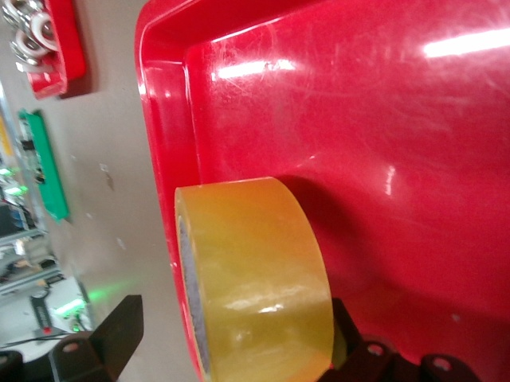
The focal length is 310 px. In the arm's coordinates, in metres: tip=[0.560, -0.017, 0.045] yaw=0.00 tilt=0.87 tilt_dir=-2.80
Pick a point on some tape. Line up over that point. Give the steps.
Tape: pixel (257, 286)
Spot straight below the gripper: (293, 269)
Gap right in the picture ~ 0.037 m, after correcting for the viewing angle (in raw pixels, the point is left of the landing spot)
Gap up in the picture ~ 0.043 m, after correcting for the viewing angle (in raw pixels, the point is below the landing spot)
Picture right, in the arm's axes = (cos(yaw), sin(yaw)) = (cos(0.00), sin(0.00)) = (1.000, 0.000)
Picture up, in the arm's axes = (-sin(yaw), cos(yaw)) = (0.000, 1.000)
Move = gap right * picture right + gap up * picture up = 0.037 * (1.000, 0.000) + 0.043 * (0.000, 1.000) = (0.037, 0.043) m
New position = tip + move = (0.560, -0.017) + (0.037, 0.043) = (0.597, 0.026) m
Length of the move = sqrt(0.037**2 + 0.043**2) = 0.057 m
Lined up to begin with (within 0.02 m)? 0.057 >= 0.02, so no
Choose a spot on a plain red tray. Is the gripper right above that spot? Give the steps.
Plain red tray: pixel (335, 99)
Spot straight below the gripper: (293, 269)
Gap right in the picture ~ 0.021 m
Gap up in the picture ~ 0.104 m
Picture right, in the arm's axes = (cos(yaw), sin(yaw)) = (cos(0.00), sin(0.00)) = (1.000, 0.000)
Picture up, in the arm's axes = (-sin(yaw), cos(yaw)) = (0.000, 1.000)
Move = gap right * picture right + gap up * picture up = 0.021 * (1.000, 0.000) + 0.104 * (0.000, 1.000) = (0.021, 0.104) m
New position = tip + move = (0.560, -0.017) + (0.021, 0.104) = (0.581, 0.087) m
Length of the move = sqrt(0.021**2 + 0.104**2) = 0.106 m
Lined up (within 0.02 m)? 0.106 >= 0.02, so no
